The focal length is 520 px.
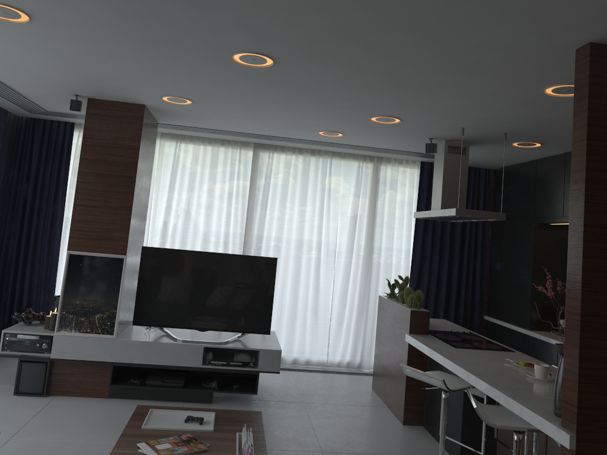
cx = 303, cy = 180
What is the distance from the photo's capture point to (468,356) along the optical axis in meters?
3.79

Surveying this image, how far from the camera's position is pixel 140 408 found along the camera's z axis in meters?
3.31

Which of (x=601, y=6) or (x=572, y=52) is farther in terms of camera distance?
(x=572, y=52)

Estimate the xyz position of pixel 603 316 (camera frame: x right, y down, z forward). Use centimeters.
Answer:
(135, 61, 236)

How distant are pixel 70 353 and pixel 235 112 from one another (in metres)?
2.47

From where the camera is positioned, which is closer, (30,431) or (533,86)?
(533,86)

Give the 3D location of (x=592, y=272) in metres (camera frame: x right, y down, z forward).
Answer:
(1.31, 0.42, 2.37)

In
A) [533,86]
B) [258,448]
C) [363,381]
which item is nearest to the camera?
[258,448]

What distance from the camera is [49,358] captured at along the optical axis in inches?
171

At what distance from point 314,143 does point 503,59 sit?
3.18 m

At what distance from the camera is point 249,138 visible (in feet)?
19.3

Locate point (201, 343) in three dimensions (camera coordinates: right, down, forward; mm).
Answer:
(-884, 1419, 4551)

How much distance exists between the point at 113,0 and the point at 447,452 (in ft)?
12.5

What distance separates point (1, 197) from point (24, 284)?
1.00 meters

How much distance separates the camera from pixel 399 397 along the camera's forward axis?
4.58 m

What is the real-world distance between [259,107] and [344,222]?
238 centimetres

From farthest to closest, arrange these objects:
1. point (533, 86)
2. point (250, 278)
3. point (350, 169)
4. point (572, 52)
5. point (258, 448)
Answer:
point (350, 169) > point (250, 278) > point (533, 86) > point (258, 448) > point (572, 52)

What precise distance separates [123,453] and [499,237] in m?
4.86

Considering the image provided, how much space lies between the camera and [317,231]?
6273mm

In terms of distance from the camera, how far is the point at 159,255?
4730 mm

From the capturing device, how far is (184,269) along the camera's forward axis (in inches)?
187

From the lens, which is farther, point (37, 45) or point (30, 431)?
point (30, 431)

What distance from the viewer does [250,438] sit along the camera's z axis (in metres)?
2.88
